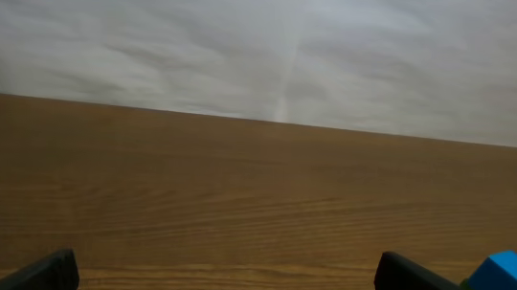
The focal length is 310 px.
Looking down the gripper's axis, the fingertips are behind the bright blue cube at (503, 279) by 86 mm.
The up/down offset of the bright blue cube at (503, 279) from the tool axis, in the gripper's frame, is 96 mm down.
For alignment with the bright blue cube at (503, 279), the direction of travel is right.
